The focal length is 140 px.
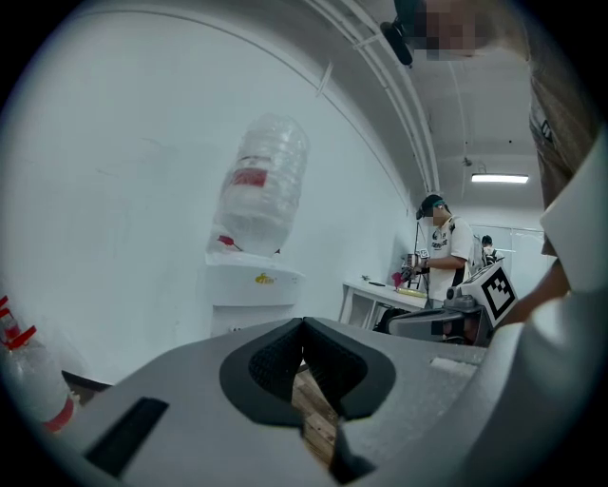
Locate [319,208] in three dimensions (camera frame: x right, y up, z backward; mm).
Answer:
(101, 220, -904)

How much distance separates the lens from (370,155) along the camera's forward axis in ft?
4.49

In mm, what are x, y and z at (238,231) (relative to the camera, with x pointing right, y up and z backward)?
(-189, 33, -396)

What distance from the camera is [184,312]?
451 millimetres

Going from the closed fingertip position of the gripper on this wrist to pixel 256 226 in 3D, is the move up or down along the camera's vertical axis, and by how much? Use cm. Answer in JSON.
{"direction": "up", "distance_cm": 10.1}

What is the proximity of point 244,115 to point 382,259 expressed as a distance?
1.90 m

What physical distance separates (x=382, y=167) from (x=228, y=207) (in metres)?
1.92

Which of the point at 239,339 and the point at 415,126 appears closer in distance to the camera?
the point at 239,339

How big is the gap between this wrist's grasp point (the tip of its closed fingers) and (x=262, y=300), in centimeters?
30.2

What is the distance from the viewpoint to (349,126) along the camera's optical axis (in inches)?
43.15

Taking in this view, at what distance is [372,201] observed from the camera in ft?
4.61

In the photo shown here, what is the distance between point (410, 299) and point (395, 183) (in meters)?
1.87

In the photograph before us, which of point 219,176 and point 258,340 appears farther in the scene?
point 219,176

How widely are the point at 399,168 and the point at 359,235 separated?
1.92 metres

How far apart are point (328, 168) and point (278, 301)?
35.70 inches

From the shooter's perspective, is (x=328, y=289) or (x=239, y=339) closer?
(x=239, y=339)

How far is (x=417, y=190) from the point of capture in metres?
2.71

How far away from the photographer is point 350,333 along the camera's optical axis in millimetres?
74

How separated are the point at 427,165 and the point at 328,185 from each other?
242.8 centimetres

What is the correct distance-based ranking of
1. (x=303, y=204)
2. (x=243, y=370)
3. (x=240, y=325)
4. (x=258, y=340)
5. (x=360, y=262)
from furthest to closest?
(x=360, y=262) → (x=303, y=204) → (x=240, y=325) → (x=258, y=340) → (x=243, y=370)

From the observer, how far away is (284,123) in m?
0.39

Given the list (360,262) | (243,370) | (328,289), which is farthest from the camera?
(360,262)

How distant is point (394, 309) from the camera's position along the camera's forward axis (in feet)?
5.52

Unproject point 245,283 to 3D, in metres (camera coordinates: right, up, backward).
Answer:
(-0.145, -0.102, -0.336)

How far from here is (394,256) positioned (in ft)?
6.64

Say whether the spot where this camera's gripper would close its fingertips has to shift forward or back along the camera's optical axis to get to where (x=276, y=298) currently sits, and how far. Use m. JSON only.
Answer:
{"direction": "forward", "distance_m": 0.286}

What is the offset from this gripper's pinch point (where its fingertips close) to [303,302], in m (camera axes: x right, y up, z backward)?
(-0.010, -0.327, -0.759)
